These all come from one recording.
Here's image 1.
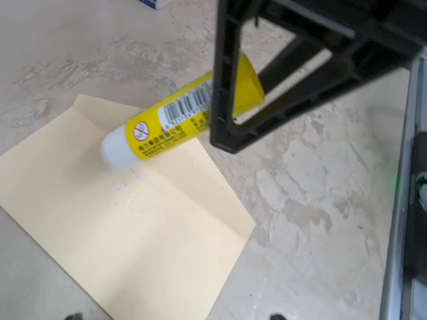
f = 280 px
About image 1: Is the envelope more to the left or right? left
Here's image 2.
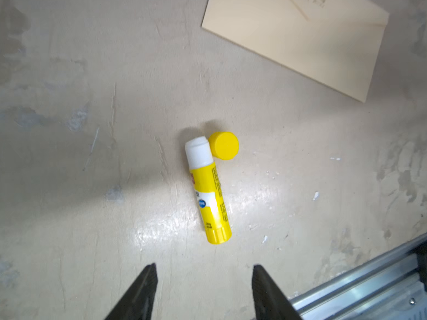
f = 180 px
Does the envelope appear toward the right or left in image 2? right
